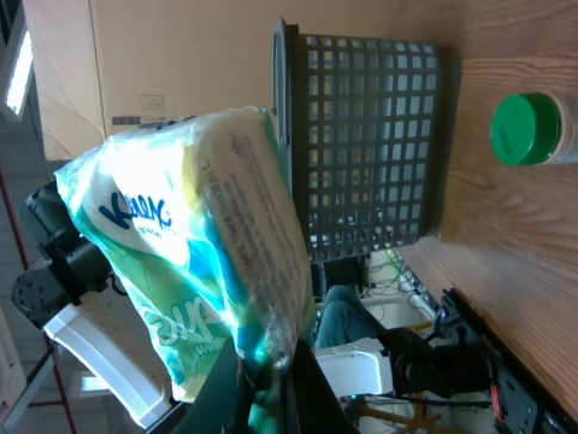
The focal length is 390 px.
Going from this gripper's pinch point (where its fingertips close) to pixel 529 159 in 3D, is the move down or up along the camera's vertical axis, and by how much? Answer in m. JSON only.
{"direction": "up", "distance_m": 0.086}

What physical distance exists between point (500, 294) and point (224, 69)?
0.755 m

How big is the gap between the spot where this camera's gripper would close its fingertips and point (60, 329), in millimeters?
450

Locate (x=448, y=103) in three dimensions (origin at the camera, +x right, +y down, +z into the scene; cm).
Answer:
(25.1, -18.0, 62.3)

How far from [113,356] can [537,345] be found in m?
0.505

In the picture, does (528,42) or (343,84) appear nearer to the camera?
(528,42)

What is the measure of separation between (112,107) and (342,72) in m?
0.637

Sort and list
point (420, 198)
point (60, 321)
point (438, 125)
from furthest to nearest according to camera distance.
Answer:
point (420, 198) > point (438, 125) > point (60, 321)

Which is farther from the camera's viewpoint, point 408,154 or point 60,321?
point 408,154

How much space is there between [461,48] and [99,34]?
0.784 m

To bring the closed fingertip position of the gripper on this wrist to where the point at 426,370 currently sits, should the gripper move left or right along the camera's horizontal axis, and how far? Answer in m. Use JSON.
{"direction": "right", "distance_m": 0.179}

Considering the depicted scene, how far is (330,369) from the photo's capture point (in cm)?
51.1

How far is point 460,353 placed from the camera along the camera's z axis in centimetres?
53.8

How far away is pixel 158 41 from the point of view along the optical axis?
0.906 meters

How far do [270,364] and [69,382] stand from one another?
457.6 centimetres

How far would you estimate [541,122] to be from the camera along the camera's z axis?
1.115ft

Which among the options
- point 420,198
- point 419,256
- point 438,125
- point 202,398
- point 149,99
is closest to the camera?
point 202,398

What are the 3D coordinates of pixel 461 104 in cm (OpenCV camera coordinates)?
(26.8, -17.5, 61.4)

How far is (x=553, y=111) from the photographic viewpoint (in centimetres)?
34.1

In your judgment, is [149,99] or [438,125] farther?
[149,99]

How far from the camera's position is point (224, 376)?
71 mm

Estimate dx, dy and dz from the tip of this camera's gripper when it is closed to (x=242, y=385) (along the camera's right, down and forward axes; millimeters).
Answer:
(-5, -3, -23)

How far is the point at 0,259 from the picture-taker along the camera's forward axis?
3678mm

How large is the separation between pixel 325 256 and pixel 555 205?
1.149ft

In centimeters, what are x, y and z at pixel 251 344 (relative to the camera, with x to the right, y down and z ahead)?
(-0.7, 2.5, 7.6)

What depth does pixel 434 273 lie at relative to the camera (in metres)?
0.743

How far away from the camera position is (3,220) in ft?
11.740
